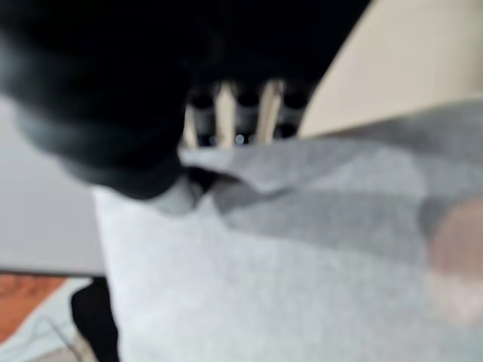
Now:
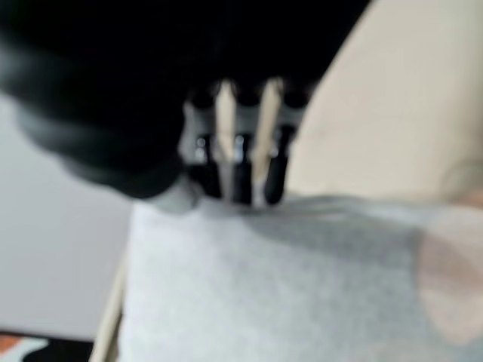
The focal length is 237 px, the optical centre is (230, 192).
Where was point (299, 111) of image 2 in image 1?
on the gripper
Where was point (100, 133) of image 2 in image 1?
on the gripper
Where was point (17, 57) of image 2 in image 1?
on the gripper
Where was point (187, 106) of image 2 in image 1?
on the gripper
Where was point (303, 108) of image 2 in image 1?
on the gripper
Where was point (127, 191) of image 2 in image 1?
on the gripper
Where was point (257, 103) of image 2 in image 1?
on the gripper
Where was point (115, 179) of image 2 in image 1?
on the gripper
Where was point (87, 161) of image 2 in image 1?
on the gripper
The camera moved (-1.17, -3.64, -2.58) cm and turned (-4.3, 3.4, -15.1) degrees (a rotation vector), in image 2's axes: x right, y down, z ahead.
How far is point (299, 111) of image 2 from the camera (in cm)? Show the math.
In image 1: it moves with the camera, so can't triangulate
Depth ≈ 9.4 cm
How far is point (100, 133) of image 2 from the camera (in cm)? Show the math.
In image 1: it moves with the camera, so can't triangulate
Depth ≈ 4.8 cm
